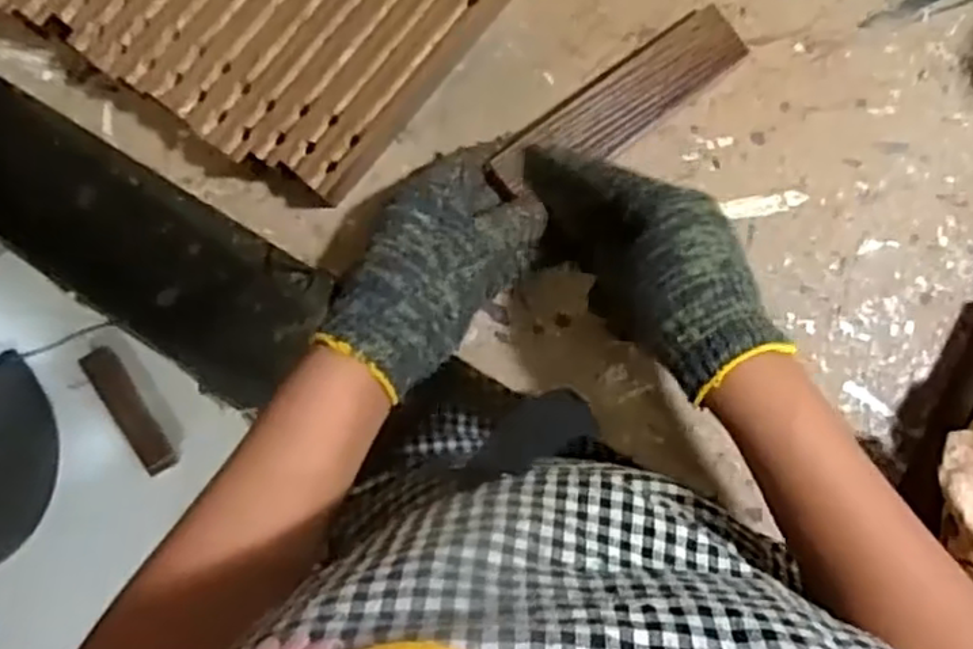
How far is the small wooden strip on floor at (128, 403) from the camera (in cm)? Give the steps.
Edges: (91, 349), (167, 470)
Real size ≈ 19.0 cm
Apparent size = √((167 - 91)² + (470 - 349)²) = 143 px
Focal length ≈ 830 px
Distance from the camera = focal length · real size / apparent size = 830 · 19.0 / 143 = 110.3 cm
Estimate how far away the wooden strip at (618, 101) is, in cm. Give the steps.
Edges: (504, 186), (732, 26)
Real size ≈ 16.5 cm
Apparent size = √((732 - 504)² + (186 - 26)²) = 279 px
Distance from the camera = focal length · real size / apparent size = 830 · 16.5 / 279 = 49.1 cm
